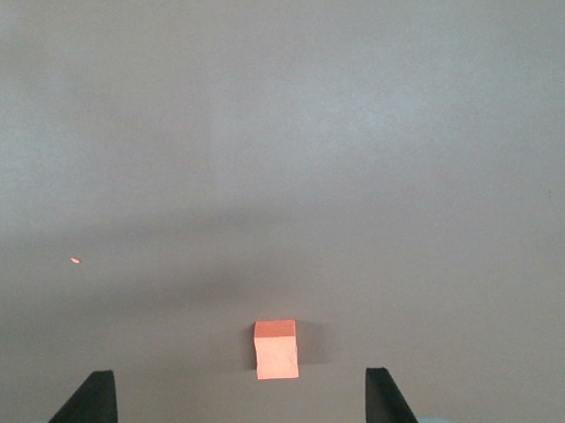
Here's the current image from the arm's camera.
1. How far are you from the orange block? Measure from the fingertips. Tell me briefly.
Estimated at 441 millimeters.
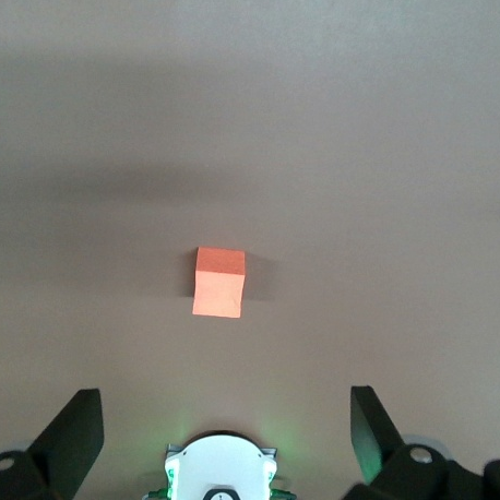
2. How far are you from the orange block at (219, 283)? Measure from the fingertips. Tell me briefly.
Estimated at 335 millimeters.
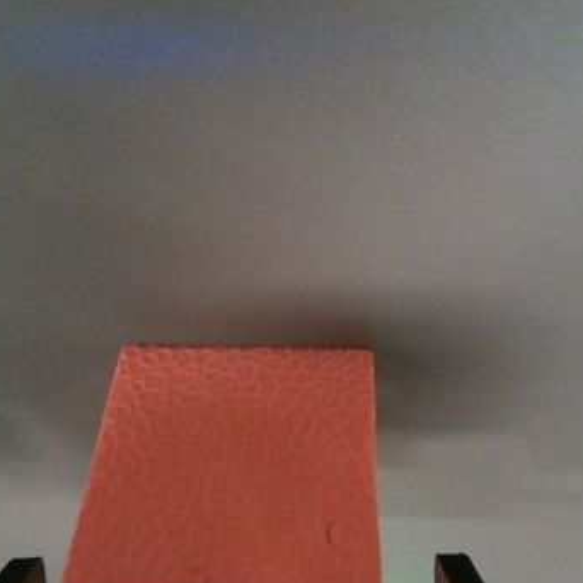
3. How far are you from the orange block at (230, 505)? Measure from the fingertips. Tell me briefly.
Estimated at 45 millimeters.
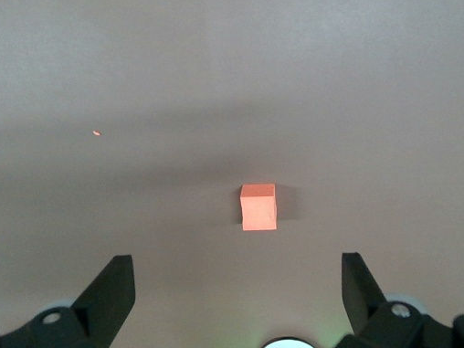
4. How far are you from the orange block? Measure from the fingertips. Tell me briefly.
Estimated at 447 millimeters.
